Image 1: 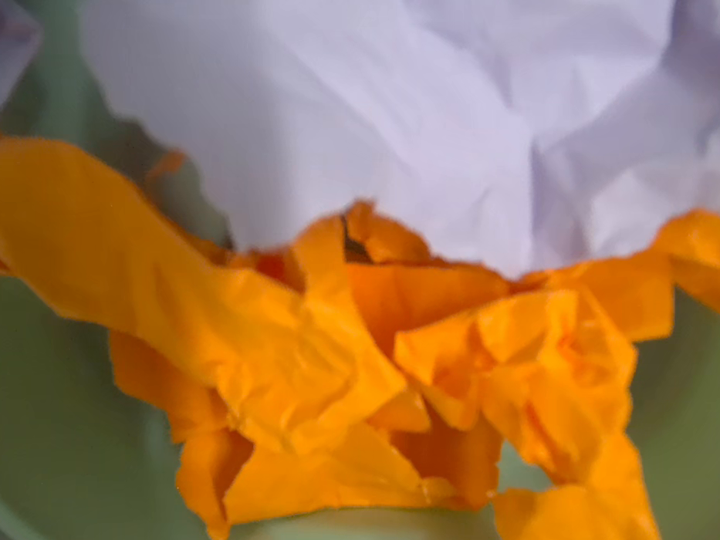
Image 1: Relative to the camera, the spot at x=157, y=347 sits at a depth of 73 mm.
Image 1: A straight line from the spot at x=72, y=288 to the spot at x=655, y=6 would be 81 mm long.
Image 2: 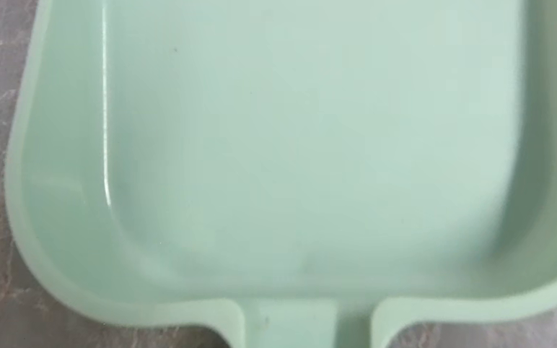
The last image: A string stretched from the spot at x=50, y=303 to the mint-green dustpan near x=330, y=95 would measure 93 mm.
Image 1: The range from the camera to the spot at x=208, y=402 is 79 mm.
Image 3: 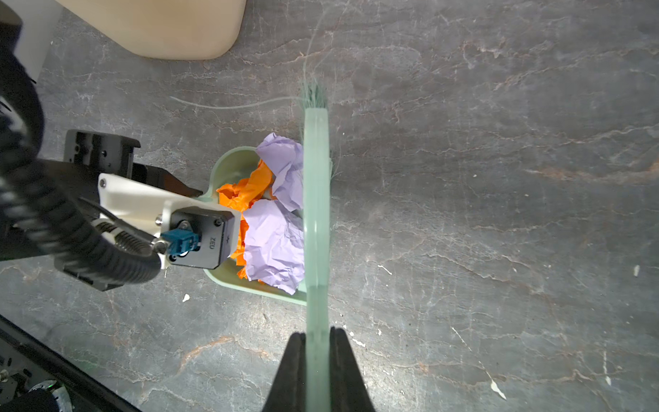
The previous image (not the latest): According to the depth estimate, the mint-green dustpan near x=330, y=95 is 130 mm from the camera.
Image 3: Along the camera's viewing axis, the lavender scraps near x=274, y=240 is 237 mm out.
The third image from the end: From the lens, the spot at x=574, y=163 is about 67 mm away.
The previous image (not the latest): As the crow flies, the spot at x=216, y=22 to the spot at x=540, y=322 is 112 mm.
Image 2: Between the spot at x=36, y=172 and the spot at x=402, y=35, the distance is 98 mm.
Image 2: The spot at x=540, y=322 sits 116 mm from the camera.
